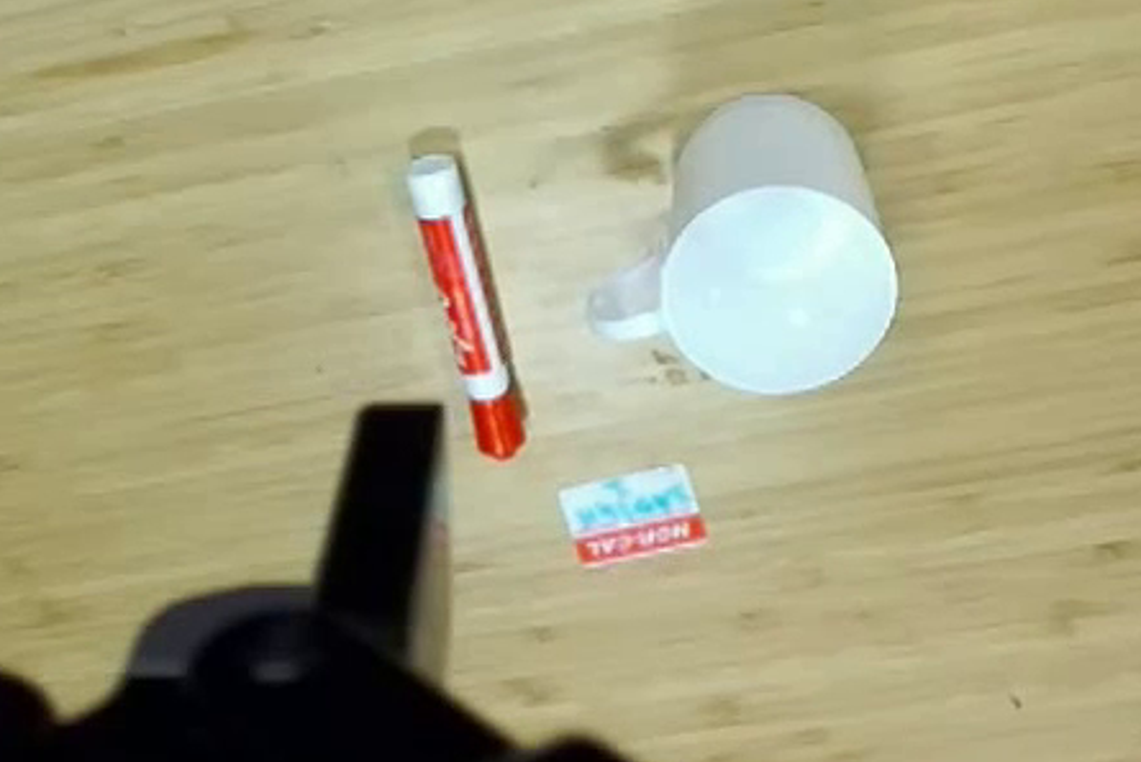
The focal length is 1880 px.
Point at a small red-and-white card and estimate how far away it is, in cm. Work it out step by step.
Pixel: (632, 511)
Opposite edges: (569, 531), (699, 503)
Size in pixels = √((699 - 569)² + (531 - 503)²) = 133 px
True size ≈ 5.2 cm
Depth = focal length · true size / size in pixels = 1880 · 5.2 / 133 = 73.5 cm
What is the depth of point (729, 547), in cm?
73.6
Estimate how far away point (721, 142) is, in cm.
60.9
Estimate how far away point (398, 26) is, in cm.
63.2
